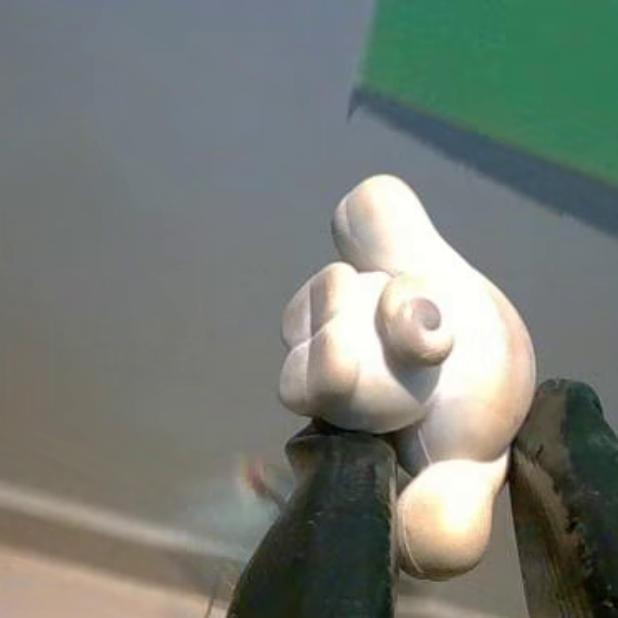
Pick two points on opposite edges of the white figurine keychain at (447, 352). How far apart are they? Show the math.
Real span ≈ 2.9 cm
Edge pixels: (343, 428), (510, 307)
Span in the image = √((510 − 343)² + (428 − 307)²) = 206 px
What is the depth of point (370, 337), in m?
0.083
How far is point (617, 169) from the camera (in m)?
0.438
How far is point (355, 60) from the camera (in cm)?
42.1
